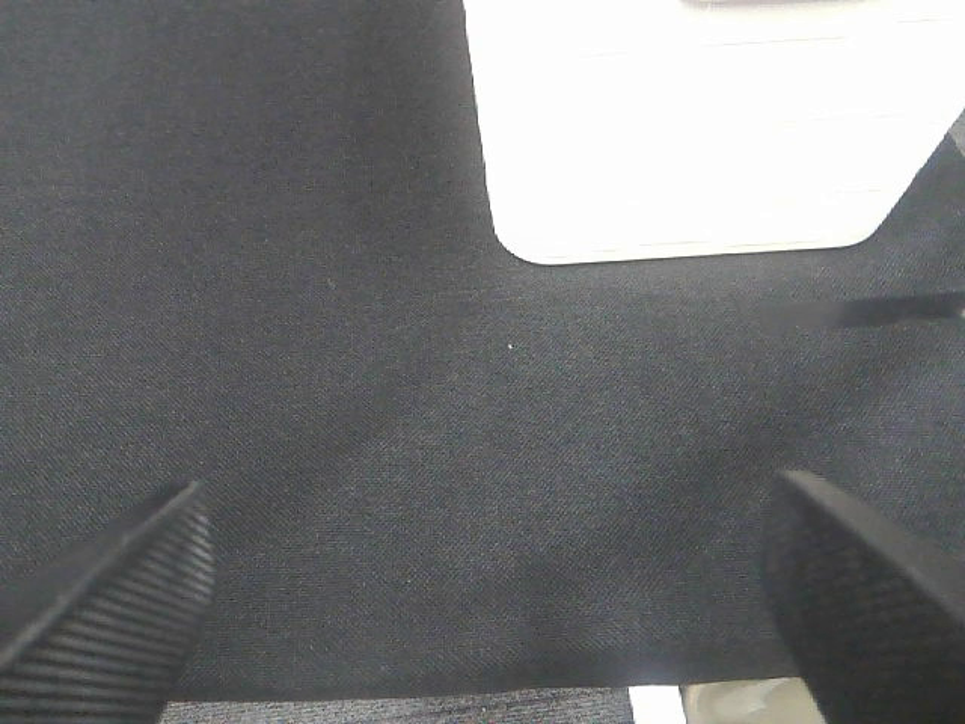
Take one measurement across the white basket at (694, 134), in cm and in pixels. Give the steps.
Real size ≈ 21.1 cm
Opposite edges: (480, 132), (946, 132)
Size in the image = 946 − 480 = 466 px
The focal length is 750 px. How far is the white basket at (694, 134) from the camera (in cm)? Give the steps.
Depth = focal length × real size / size in the image = 750 × 21.1 / 466 = 34.0 cm
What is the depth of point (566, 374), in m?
0.389
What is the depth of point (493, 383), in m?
0.387
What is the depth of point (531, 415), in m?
0.377
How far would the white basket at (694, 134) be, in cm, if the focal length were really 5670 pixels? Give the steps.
Depth = focal length × real size / size in the image = 5670 × 21.1 / 466 = 256.7 cm
